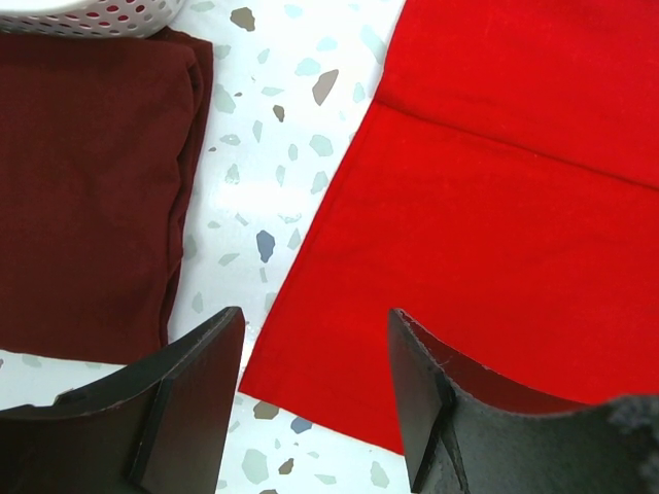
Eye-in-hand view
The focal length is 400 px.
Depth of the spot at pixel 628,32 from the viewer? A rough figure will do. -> 274 millimeters
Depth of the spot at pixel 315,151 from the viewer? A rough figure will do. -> 275 millimeters
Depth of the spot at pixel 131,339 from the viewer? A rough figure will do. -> 259 millimeters
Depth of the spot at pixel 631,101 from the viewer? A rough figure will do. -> 274 millimeters
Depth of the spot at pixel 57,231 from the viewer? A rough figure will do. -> 255 millimeters
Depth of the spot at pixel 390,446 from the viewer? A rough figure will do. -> 275 millimeters
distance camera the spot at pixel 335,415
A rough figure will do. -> 276 millimeters
